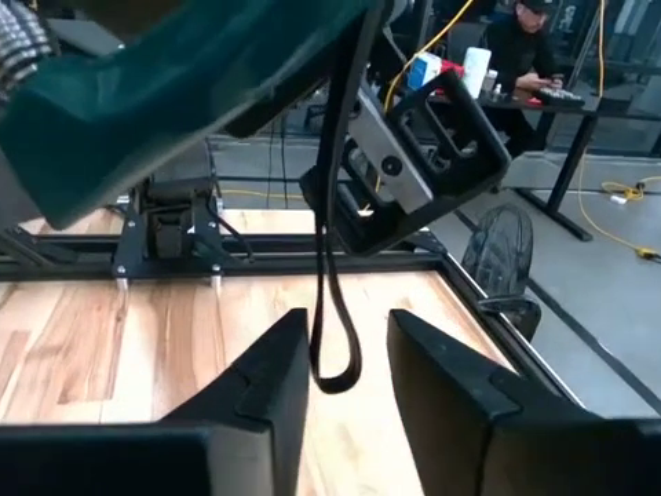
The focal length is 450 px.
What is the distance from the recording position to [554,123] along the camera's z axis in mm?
4065

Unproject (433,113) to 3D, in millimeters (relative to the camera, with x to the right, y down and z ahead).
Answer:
(30, -40, 134)

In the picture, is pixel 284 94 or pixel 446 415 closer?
pixel 446 415

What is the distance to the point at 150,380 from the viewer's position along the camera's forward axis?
40.5cm

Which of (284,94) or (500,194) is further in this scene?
(500,194)

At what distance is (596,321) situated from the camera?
215.0 cm

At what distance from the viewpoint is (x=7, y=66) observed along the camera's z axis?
61 mm

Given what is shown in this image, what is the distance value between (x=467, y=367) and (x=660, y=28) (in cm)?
521.6

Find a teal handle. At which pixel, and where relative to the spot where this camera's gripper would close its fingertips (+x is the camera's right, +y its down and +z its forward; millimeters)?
[139,95], offset (-32, -39, -50)

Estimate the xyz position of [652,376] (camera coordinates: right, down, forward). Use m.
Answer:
(1.318, 0.529, 1.865)

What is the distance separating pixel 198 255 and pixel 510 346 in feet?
1.25

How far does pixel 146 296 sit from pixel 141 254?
0.06 metres

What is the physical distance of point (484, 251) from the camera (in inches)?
62.26

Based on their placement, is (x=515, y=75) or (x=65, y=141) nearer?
(x=65, y=141)

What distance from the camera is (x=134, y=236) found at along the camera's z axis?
1.821 ft

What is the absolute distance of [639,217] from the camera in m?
3.38

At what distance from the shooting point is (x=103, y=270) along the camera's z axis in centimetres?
51.4

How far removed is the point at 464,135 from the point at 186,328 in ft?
1.34
